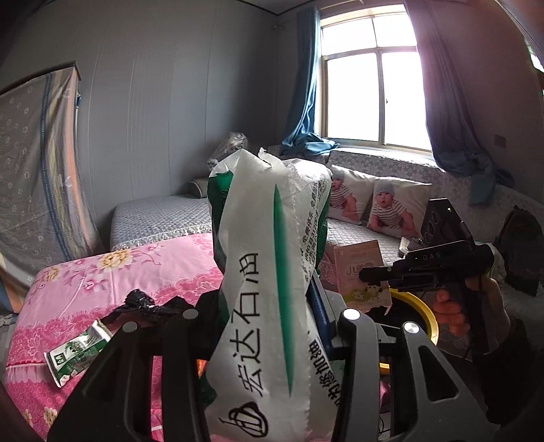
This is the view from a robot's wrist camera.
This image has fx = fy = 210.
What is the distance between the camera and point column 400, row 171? Around 126.3 centimetres
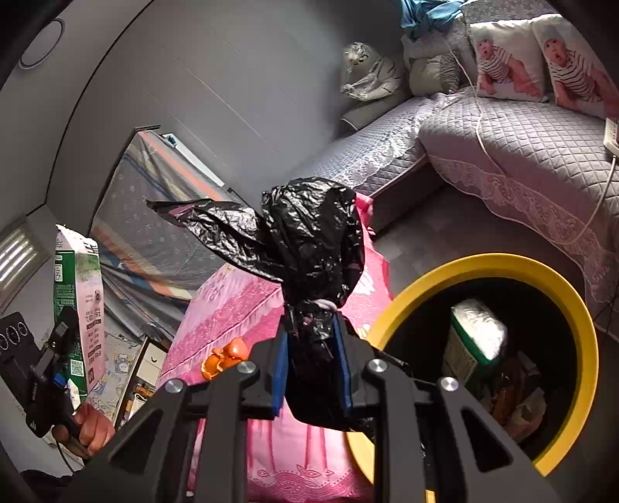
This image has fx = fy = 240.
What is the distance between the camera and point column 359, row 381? Around 7.0 centimetres
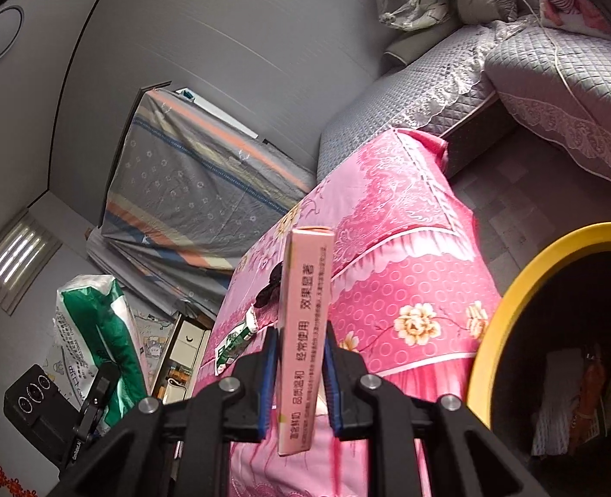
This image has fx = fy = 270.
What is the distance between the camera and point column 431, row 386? Around 19.6 centimetres
